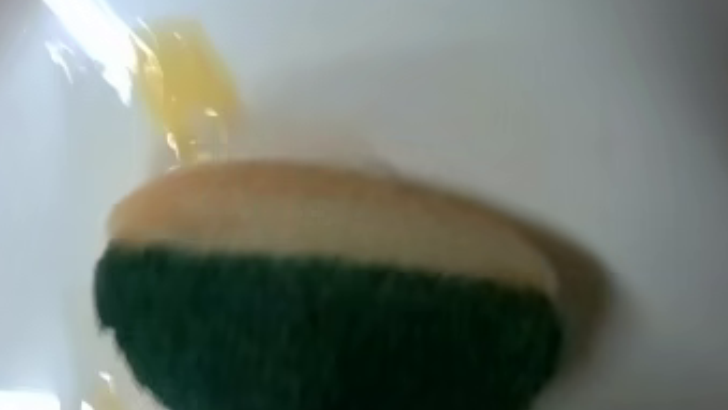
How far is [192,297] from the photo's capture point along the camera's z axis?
0.08m

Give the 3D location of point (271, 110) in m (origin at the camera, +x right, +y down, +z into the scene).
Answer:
(-0.011, -0.011, 0.085)

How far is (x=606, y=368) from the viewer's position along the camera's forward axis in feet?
0.29

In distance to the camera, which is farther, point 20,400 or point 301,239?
point 20,400

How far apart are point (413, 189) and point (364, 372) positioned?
0.02 m

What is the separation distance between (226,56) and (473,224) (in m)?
0.04

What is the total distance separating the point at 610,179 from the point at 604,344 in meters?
0.02

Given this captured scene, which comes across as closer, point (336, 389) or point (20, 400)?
point (336, 389)

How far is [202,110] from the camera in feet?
0.28

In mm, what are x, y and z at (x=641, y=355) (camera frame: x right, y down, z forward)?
(35, 19, 89)

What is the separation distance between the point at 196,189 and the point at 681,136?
0.06 meters

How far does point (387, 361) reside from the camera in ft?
0.27

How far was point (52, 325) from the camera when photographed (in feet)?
0.33

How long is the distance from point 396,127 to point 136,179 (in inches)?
1.35

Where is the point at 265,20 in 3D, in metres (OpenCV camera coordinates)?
(-0.012, -0.021, 0.082)

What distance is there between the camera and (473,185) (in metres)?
0.09

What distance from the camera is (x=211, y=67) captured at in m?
0.08

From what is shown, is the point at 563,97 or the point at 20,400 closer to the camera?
the point at 563,97

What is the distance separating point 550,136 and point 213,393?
0.05m

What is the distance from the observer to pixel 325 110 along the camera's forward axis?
85 millimetres

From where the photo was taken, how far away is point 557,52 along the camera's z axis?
0.08 metres
